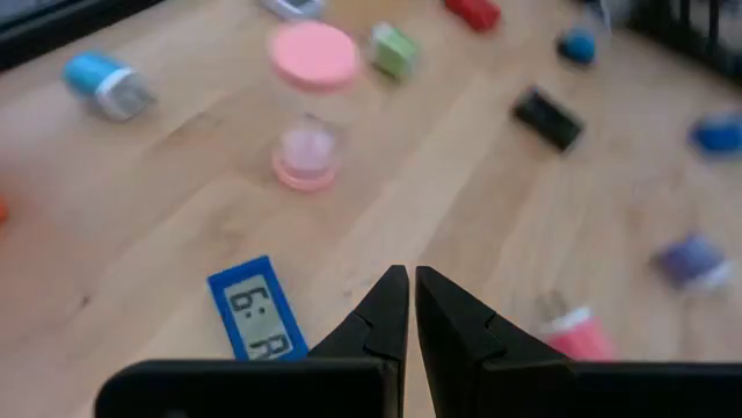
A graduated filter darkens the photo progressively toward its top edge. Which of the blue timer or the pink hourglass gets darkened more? The pink hourglass
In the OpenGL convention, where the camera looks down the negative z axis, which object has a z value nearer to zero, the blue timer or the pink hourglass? The blue timer
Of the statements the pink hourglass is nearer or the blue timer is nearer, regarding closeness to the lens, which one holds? The blue timer is nearer
